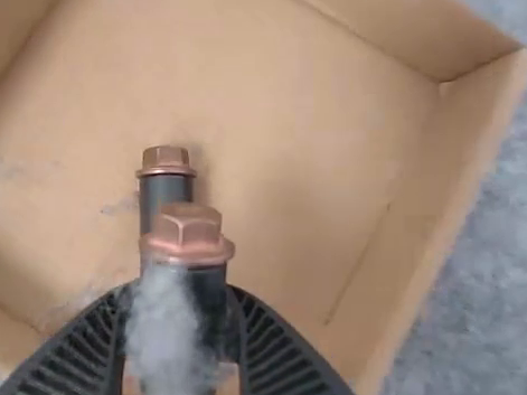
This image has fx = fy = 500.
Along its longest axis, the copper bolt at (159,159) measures 1.7 centimetres.
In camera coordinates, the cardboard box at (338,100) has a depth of 20.8 centimetres.
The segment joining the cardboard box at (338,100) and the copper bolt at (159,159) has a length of 8.0 centimetres.
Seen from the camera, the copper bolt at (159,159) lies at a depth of 18.1 centimetres.
